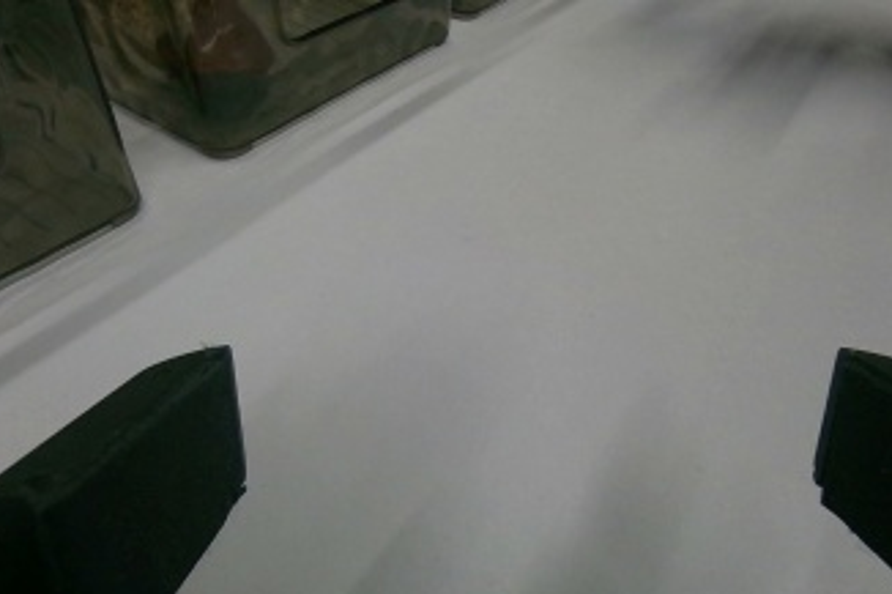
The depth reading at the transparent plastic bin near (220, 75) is 198mm.
